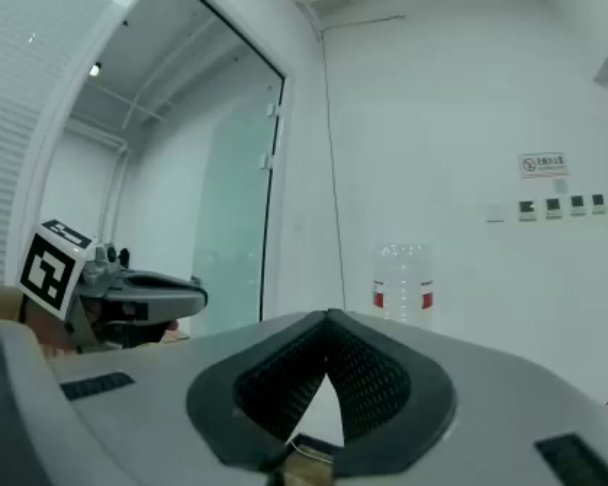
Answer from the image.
Input: Is the spot at (x=292, y=150) less than 0.9 meters away from where the picture was taken? (Y/N)
Output: N
Input: What's the range from the camera to the spot at (x=263, y=108)? No need to be exact. Answer in a sentence.
Output: Measured from the camera, the spot at (x=263, y=108) is 1.23 meters away.
Input: Give me the depth of the bottle at (x=404, y=283). No need to be exact. Tell me briefly.
Output: The depth of the bottle at (x=404, y=283) is 0.77 meters.
Input: Please tell me the depth of the spot at (x=274, y=309) as seen from the camera. No need to be exact. Answer in a sentence.
Output: Looking through the camera, the spot at (x=274, y=309) is about 1.10 meters away.
Input: how far is the bottle at (x=404, y=283) from the spot at (x=456, y=67) in real life
No need to be exact. Answer in a sentence.
Output: The segment joining the spot at (x=456, y=67) and the bottle at (x=404, y=283) has a length of 1.25 meters.
Input: For this image, determine the depth of the spot at (x=187, y=144). No need to be exact. Answer in a sentence.
Output: In camera coordinates, the spot at (x=187, y=144) has a depth of 2.18 meters.
